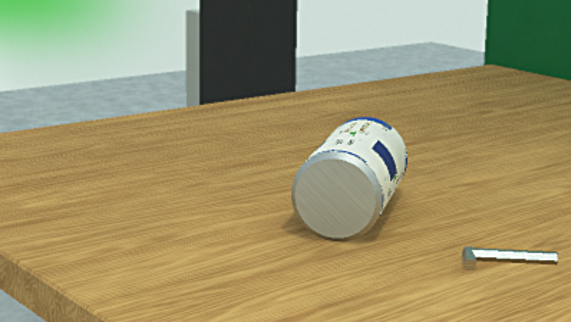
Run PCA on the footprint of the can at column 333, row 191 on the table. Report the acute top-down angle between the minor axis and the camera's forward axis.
75°
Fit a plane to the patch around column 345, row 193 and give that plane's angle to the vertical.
0°
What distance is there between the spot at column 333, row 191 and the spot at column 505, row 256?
12.7 cm
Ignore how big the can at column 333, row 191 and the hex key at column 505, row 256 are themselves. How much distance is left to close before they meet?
6.3 cm
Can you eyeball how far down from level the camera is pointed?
15°
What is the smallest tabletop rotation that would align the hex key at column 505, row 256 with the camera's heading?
84°
